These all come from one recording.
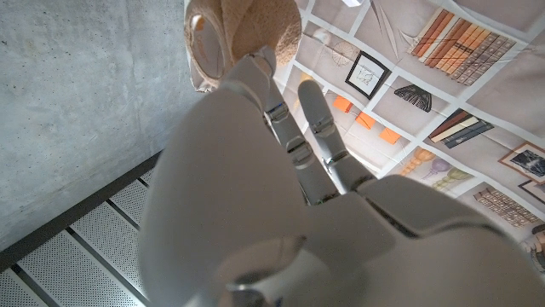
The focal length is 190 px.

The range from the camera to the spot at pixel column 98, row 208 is 111.5cm.
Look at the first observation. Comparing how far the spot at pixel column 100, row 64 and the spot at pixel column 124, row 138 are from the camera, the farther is the spot at pixel column 124, row 138.
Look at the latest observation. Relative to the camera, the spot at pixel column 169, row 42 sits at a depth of 98.9cm.
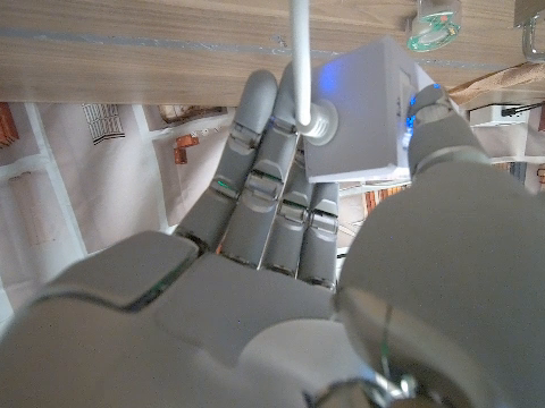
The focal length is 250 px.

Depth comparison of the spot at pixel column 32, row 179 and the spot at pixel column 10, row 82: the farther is the spot at pixel column 32, row 179.
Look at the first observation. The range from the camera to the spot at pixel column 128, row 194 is 122.0cm.
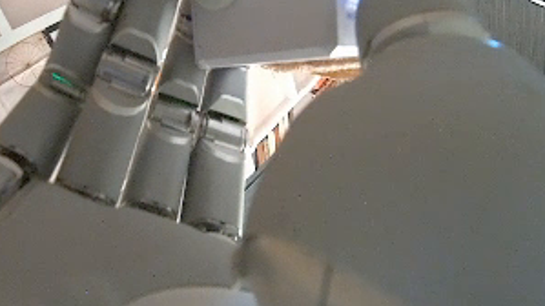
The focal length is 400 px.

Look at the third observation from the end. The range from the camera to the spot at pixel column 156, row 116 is 123.1cm.
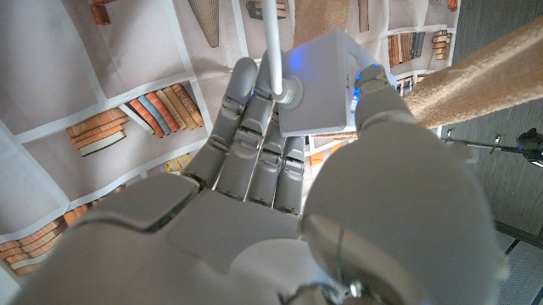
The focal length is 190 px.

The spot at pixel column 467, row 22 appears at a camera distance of 139.5cm.
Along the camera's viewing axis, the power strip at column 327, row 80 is 10.5cm out.
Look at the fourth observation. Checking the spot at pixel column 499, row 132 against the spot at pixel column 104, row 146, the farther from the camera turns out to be the spot at pixel column 499, row 132.
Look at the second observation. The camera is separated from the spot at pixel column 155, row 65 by 38.4cm.
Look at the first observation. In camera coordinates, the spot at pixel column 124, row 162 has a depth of 121.3cm.
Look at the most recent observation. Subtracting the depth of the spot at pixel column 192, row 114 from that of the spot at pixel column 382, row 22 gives 20.5cm.
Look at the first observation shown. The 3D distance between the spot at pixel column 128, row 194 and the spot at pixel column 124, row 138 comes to 34.7cm.
